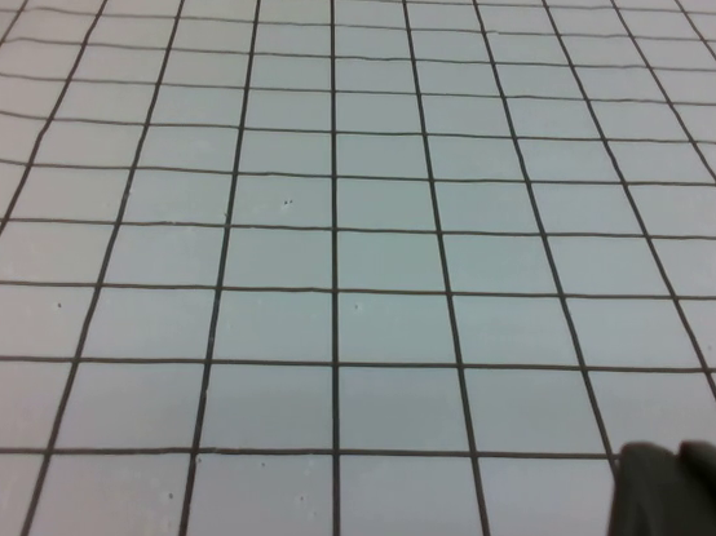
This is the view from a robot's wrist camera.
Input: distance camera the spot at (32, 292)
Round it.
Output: 15 inches
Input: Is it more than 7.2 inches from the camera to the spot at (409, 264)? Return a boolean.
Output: true
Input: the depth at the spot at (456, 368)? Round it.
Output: 14 inches
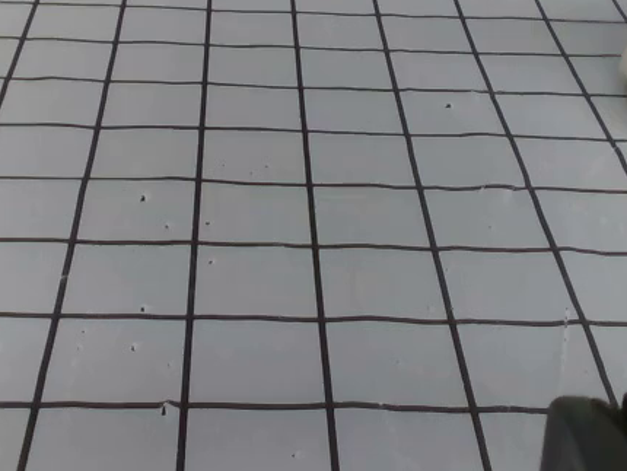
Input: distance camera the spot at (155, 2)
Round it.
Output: 20 inches
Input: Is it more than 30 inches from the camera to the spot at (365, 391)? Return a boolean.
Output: false
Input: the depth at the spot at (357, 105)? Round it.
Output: 18 inches
